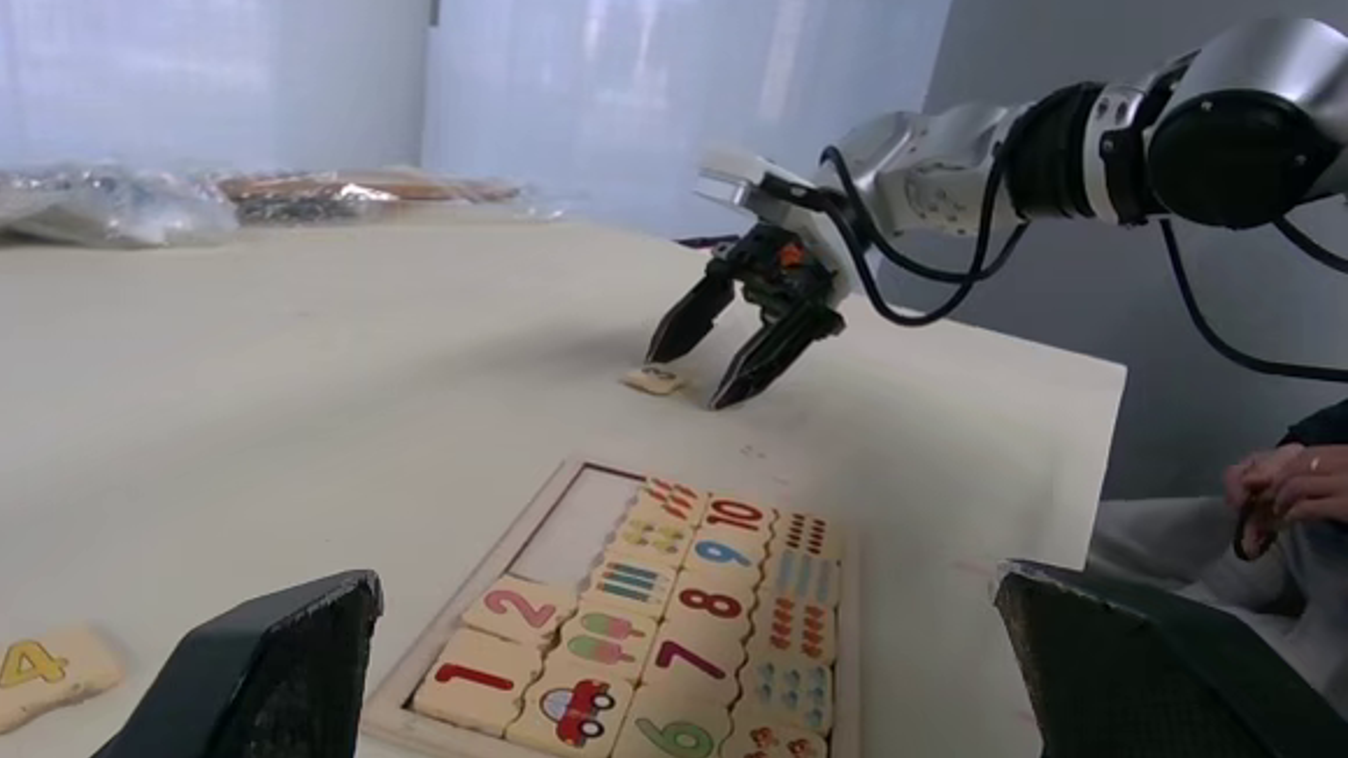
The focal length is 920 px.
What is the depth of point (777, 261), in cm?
50.5
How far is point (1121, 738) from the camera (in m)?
0.079
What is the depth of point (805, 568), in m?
0.350
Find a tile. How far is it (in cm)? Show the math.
Position in the image: (472, 689)
Opposite edges: (433, 668), (522, 694)
Size in pixels = √((522 - 433)² + (694 - 668)²) = 93 px
Actual size ≈ 2.7 cm
Distance from the camera = focal length × actual size / size in pixels = 920 × 2.7 / 93 = 26.7 cm
